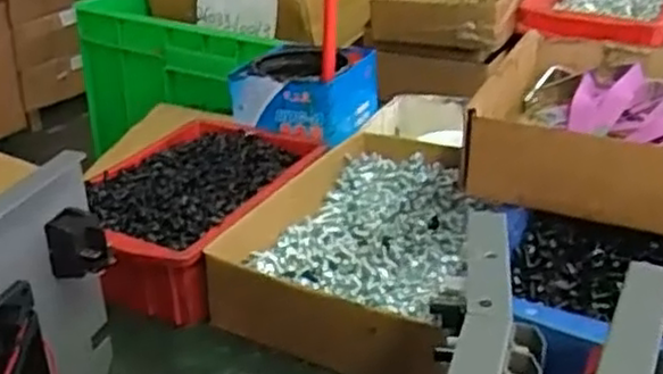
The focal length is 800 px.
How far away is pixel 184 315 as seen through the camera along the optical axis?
0.512 meters

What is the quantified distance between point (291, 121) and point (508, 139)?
0.226 metres

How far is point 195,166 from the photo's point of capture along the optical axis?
59.4cm

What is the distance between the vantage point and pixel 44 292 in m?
0.399

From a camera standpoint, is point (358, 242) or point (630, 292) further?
point (358, 242)

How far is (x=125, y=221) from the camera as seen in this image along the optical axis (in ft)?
1.722

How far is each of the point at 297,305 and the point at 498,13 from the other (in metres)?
0.423

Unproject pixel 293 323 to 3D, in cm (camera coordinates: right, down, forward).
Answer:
(-2.2, 8.1, 47.4)

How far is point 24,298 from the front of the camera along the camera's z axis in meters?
0.346

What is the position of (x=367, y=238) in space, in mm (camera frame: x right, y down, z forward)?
(25, 36, 564)

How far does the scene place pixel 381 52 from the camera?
845 millimetres

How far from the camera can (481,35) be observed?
0.784 m

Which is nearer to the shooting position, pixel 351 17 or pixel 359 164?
pixel 359 164

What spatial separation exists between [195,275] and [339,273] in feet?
0.313

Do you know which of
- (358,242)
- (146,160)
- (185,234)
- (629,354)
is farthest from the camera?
(146,160)

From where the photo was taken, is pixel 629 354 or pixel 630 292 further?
pixel 630 292

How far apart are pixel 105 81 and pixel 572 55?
769mm

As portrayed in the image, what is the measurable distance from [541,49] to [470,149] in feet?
0.571

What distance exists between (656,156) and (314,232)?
0.233 metres

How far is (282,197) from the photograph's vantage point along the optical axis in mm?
561

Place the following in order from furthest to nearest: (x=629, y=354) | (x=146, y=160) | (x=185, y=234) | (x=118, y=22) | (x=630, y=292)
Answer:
(x=118, y=22) > (x=146, y=160) > (x=185, y=234) > (x=630, y=292) > (x=629, y=354)

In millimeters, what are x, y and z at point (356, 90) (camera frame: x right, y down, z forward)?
(21, -81, 674)

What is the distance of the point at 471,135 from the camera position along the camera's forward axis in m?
0.472
